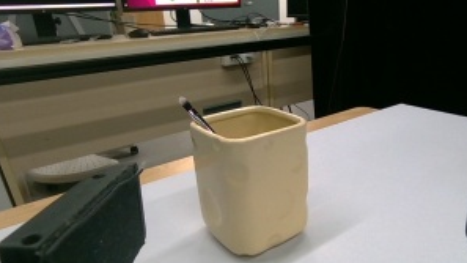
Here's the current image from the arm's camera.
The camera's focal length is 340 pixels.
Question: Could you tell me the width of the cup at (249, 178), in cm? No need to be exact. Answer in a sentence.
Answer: My estimate is 9 centimetres.

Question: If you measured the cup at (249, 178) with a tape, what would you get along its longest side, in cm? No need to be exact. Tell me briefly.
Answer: Around 14 centimetres long.

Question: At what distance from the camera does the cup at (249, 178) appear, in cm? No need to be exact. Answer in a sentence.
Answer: The camera is 26 centimetres from the cup at (249, 178).

